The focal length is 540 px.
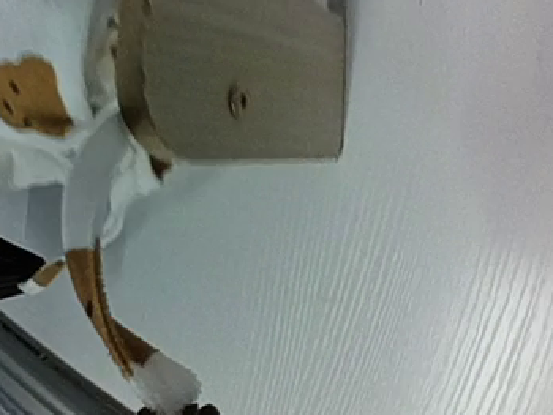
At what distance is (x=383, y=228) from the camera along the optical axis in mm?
280

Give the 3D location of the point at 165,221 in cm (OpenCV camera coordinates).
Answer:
(-7.4, 1.0, 35.7)

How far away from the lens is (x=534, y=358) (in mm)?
243

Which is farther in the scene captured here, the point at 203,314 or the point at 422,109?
the point at 203,314

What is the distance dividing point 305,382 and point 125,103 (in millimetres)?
211

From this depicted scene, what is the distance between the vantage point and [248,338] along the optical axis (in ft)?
1.078

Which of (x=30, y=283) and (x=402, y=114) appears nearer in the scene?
(x=402, y=114)

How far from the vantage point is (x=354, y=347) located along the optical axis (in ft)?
0.962

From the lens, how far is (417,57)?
0.859ft

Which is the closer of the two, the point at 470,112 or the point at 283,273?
the point at 470,112

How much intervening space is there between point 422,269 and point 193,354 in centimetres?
16.6

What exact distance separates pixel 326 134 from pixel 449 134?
0.202 feet

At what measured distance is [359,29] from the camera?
0.276m

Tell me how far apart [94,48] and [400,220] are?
17.5cm

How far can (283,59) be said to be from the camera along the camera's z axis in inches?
8.90

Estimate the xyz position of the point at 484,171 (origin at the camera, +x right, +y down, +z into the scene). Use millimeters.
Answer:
(101, -16, 251)

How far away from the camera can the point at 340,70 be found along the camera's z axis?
0.277 metres

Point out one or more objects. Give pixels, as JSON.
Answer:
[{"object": "side tie", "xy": [106, 325]}]
